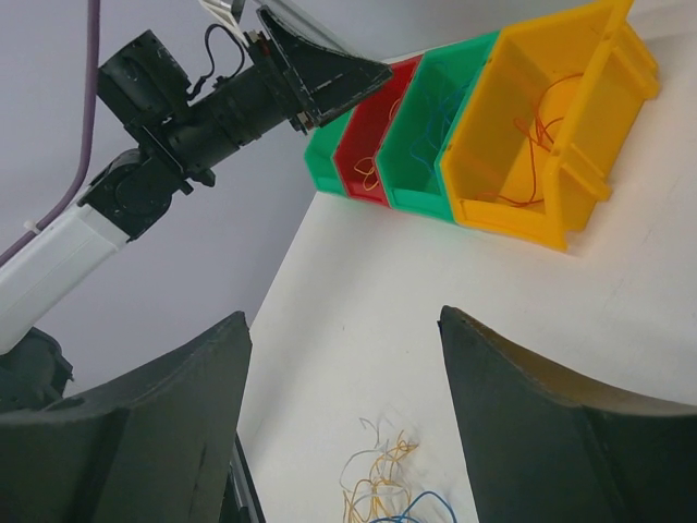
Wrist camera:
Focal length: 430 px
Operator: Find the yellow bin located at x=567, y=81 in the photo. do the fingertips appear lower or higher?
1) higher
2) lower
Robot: 2
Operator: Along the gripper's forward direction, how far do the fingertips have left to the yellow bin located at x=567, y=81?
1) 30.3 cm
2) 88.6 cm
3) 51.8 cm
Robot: 1
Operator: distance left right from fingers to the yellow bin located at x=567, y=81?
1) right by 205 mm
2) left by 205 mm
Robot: 1
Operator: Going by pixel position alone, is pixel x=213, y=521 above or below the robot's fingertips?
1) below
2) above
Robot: 1
